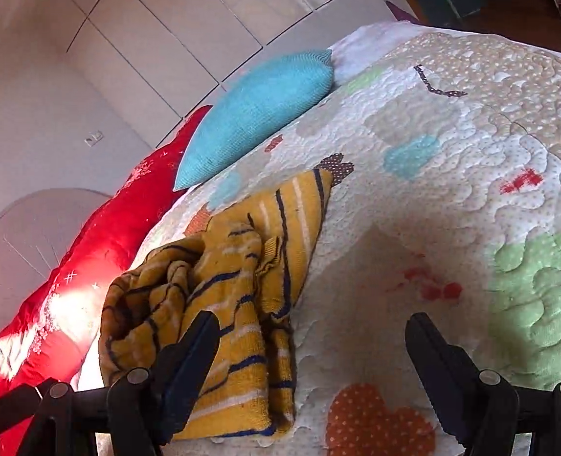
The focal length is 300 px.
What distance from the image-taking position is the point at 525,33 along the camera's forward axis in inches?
44.57

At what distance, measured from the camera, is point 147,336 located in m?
0.20

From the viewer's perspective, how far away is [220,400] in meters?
0.15

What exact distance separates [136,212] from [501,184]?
863 millimetres

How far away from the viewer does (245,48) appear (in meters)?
1.80

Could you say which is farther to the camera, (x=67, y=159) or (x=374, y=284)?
(x=67, y=159)

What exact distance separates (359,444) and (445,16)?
3.27 m

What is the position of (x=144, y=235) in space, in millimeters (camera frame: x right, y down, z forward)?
(-392, 19, 802)

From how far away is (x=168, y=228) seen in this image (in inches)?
25.49

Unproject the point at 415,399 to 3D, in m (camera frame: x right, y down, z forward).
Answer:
(0.057, 0.075, 0.105)

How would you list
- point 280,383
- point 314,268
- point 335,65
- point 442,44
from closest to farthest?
point 280,383
point 314,268
point 442,44
point 335,65

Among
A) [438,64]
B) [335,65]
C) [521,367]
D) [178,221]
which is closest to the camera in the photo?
[521,367]

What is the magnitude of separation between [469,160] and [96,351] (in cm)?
71.5

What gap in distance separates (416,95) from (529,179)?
0.636ft

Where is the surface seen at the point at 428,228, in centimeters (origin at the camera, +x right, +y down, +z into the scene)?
(8.9, 0.0, 16.5)

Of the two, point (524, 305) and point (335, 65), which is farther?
point (335, 65)

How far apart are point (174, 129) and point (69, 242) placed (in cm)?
126.4

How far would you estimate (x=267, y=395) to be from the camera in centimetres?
13.9

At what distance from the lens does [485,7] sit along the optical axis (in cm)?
183.2

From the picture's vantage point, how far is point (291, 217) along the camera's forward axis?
0.26 m

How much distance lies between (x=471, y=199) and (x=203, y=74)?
2218 millimetres

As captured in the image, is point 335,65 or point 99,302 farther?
point 335,65

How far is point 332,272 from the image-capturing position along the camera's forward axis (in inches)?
7.96
